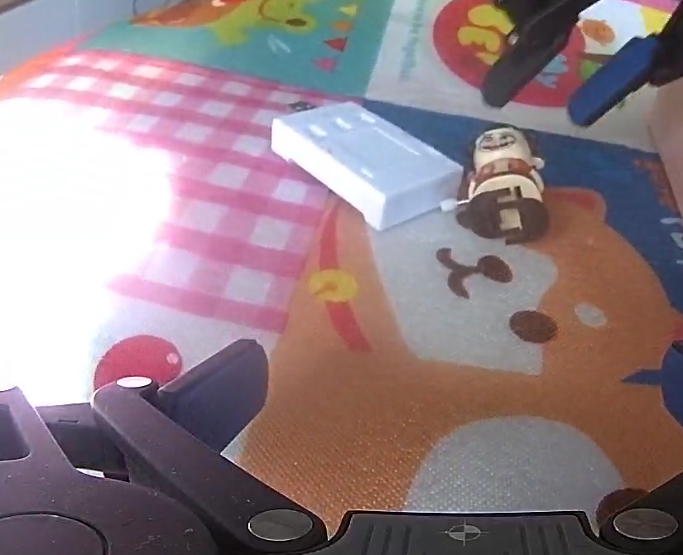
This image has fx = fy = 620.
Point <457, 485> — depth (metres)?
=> 0.159 metres
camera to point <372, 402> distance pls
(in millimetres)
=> 180 millimetres
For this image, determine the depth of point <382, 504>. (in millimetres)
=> 153 millimetres
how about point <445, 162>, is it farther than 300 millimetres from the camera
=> no
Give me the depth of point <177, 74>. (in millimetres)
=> 333 millimetres
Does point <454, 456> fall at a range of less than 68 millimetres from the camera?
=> no
